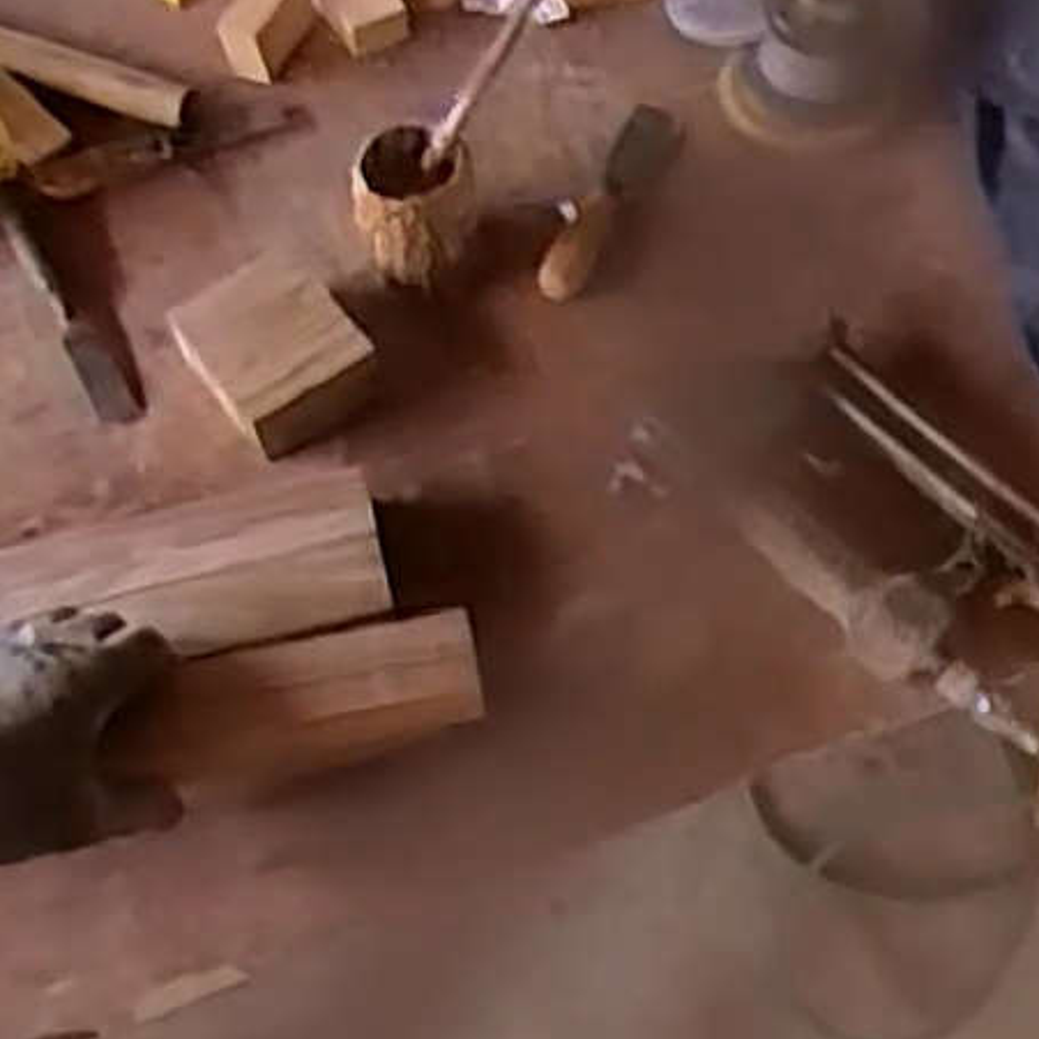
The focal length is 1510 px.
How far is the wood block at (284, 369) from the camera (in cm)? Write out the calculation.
Opposite edges: (223, 278), (336, 427)
Real size ≈ 10.9 cm
Size in the image = √((336 − 223)² + (427 − 278)²) = 187 px
Depth = focal length × real size / size in the image = 1510 × 10.9 / 187 = 88.0 cm
